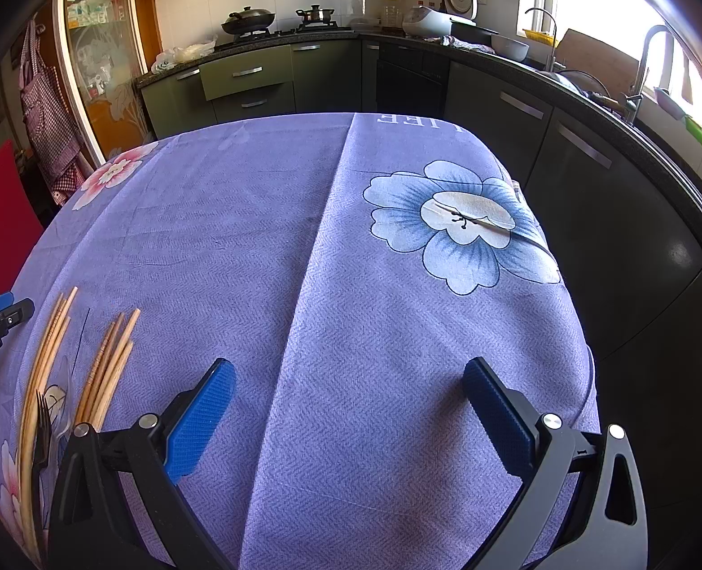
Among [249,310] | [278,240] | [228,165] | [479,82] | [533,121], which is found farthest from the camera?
[479,82]

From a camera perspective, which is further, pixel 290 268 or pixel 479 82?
pixel 479 82

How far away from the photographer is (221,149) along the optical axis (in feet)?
0.81

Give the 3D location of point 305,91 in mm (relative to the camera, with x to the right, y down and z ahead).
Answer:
(-250, -1088, 1265)

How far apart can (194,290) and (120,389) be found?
0.242 feet

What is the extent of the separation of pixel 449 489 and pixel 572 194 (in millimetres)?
550

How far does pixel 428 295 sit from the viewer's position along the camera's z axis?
13.7cm

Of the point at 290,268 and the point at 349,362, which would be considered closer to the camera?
the point at 349,362

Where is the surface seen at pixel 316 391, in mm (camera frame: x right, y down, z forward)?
(-14, 44, 109)

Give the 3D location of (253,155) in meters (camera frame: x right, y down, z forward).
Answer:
(-0.092, -0.124, 0.231)

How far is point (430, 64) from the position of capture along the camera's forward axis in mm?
663

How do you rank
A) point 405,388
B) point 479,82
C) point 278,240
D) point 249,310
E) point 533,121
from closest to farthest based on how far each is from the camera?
point 405,388 → point 249,310 → point 278,240 → point 533,121 → point 479,82

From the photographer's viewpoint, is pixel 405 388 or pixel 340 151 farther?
pixel 340 151

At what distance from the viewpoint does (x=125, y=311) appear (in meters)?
0.13

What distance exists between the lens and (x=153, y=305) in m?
0.13

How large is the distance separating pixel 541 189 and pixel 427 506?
2.015ft

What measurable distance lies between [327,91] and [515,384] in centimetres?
166.9

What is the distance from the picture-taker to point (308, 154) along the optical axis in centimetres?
22.5

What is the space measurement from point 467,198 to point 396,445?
0.557 feet

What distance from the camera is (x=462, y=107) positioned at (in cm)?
62.1

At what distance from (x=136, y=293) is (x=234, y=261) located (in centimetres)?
7.3

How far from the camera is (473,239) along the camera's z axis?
0.526ft

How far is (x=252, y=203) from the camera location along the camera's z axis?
18.4 cm
